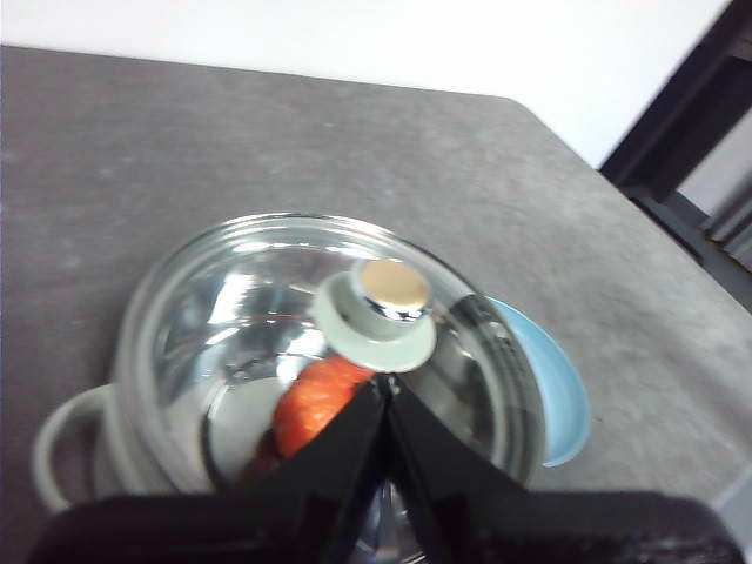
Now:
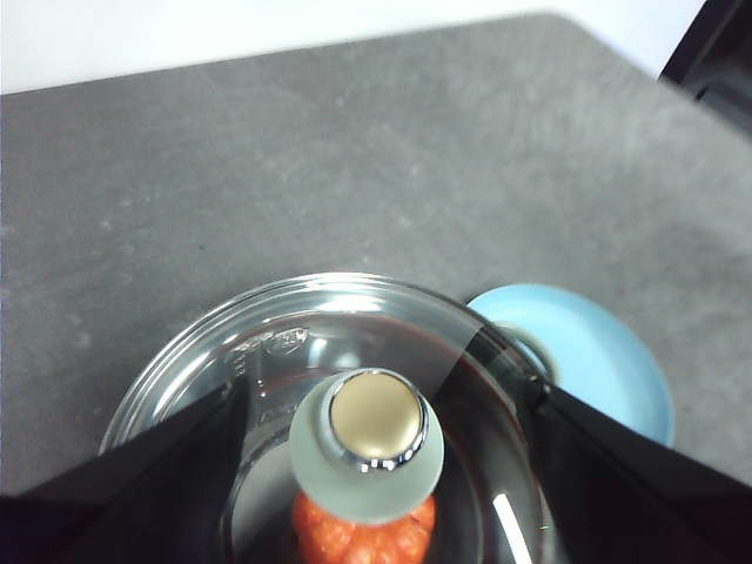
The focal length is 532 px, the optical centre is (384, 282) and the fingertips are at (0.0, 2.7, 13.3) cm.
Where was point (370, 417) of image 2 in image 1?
[388, 285]
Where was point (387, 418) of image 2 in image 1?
[400, 288]
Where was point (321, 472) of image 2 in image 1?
[341, 330]
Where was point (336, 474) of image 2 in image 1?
[352, 331]
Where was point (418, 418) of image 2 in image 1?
[423, 295]
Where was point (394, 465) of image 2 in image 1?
[400, 318]
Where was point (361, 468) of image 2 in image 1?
[376, 312]
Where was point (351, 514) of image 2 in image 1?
[360, 358]
